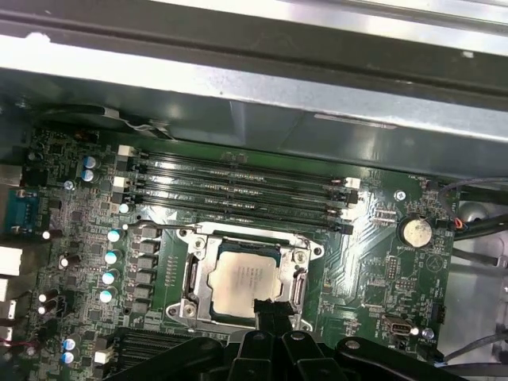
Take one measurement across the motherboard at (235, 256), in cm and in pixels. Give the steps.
Physical size ≈ 28.7 cm
Endpoints: (47, 253), (449, 260)
Size in the image = √((449 - 47)² + (260 - 253)²) = 402 px
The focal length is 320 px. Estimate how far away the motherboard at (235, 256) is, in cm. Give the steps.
Distance = focal length × physical size / size in the image = 320 × 28.7 / 402 = 22.8 cm
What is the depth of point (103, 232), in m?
0.22
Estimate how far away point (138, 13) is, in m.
0.07
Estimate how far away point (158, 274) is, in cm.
22.1
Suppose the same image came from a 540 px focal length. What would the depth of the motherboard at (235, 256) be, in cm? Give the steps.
Distance = focal length × physical size / size in the image = 540 × 28.7 / 402 = 38.6 cm
